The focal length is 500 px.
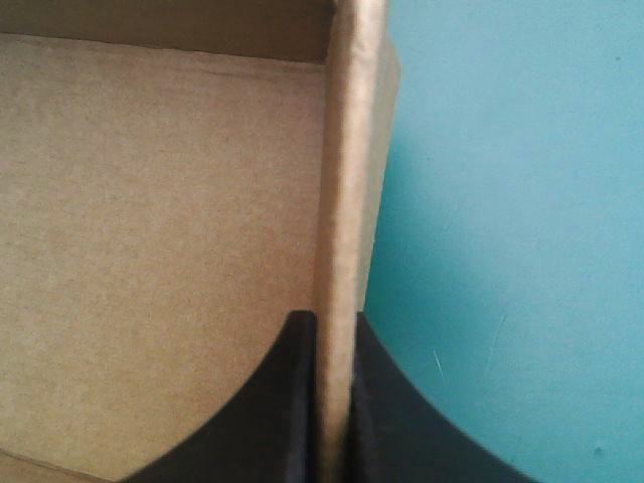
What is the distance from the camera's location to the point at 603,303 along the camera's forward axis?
0.715 ft

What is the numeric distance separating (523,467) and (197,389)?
0.148 meters

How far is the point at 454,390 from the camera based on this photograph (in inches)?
9.04

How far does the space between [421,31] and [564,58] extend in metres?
0.065

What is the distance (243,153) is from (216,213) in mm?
23

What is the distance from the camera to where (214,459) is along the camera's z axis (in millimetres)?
63

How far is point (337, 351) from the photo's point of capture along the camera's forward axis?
8.9cm

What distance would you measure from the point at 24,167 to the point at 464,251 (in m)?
0.186

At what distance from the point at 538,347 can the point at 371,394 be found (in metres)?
0.168

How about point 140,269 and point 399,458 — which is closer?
point 399,458

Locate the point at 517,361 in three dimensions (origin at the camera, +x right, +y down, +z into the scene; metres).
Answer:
(0.088, 0.064, 0.225)

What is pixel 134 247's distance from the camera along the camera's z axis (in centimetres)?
18.1

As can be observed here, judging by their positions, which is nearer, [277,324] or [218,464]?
[218,464]

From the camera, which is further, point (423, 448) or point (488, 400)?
point (488, 400)

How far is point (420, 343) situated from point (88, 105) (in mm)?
172

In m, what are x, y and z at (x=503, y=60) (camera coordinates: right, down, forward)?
(0.084, -0.073, 0.231)

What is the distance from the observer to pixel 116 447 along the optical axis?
0.631 feet

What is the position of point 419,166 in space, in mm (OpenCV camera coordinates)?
(47, -25, 238)

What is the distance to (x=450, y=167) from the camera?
0.235 metres

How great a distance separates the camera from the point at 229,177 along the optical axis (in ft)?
0.570

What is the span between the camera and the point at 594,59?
22.2 cm

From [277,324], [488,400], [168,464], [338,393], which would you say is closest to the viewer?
[168,464]

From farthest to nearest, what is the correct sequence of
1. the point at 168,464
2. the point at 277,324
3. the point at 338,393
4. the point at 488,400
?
the point at 488,400 → the point at 277,324 → the point at 338,393 → the point at 168,464
